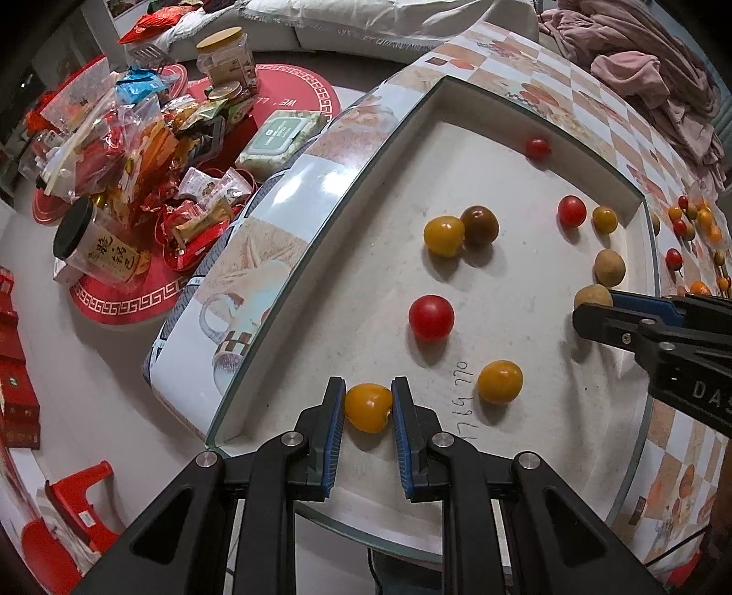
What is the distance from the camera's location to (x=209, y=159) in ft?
1.129

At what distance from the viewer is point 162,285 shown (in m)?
0.361

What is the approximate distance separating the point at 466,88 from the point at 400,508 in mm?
290

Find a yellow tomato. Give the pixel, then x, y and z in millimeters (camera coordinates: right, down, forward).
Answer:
[368, 408], at (0, 39, 110)

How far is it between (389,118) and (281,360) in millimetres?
199

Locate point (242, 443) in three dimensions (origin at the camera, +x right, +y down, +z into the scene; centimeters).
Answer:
(-6.1, 6.3, 11.5)

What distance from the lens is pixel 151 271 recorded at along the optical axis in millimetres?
367

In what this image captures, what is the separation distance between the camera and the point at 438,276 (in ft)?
0.480

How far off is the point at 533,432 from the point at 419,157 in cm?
18.8

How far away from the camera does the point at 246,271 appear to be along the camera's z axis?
15.2cm

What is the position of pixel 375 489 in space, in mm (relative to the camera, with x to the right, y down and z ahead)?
(3, 86, 117)

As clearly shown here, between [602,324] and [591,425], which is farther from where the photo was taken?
[591,425]

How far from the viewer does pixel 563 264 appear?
15.3 centimetres

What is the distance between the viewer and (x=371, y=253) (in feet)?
0.494

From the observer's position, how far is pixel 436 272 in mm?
147

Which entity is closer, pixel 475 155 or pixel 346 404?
pixel 346 404

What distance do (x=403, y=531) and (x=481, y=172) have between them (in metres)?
0.221

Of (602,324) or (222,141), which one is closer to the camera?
(602,324)
